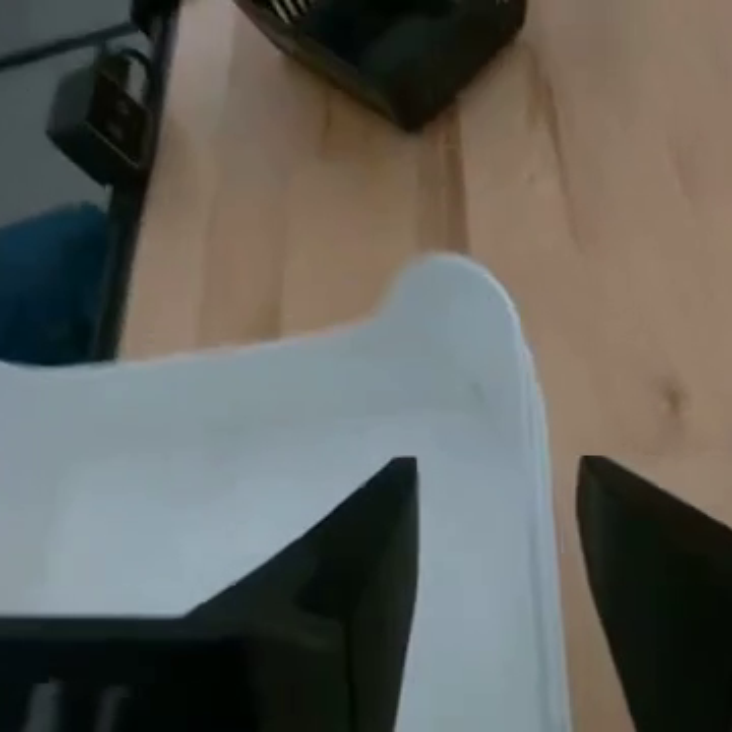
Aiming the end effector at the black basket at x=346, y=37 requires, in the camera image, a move up.
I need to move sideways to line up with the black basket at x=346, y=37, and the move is 62 mm to the left.
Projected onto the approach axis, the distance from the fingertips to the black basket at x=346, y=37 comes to 325 mm.
